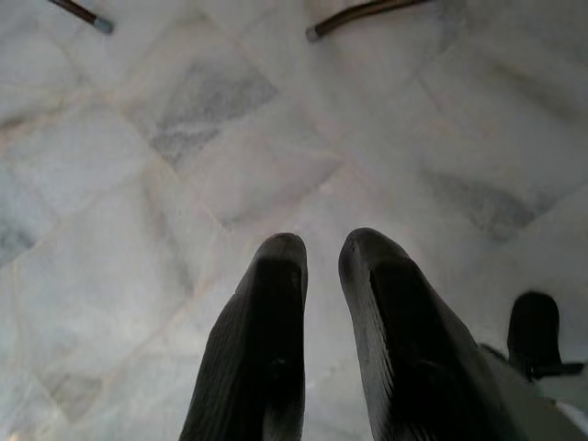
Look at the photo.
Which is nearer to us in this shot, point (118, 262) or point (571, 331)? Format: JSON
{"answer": "point (571, 331)"}
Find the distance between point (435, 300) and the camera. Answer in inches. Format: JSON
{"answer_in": 2.7}
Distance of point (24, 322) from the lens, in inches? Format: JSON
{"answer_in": 28.9}
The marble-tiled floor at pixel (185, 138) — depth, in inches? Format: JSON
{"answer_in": 28.4}
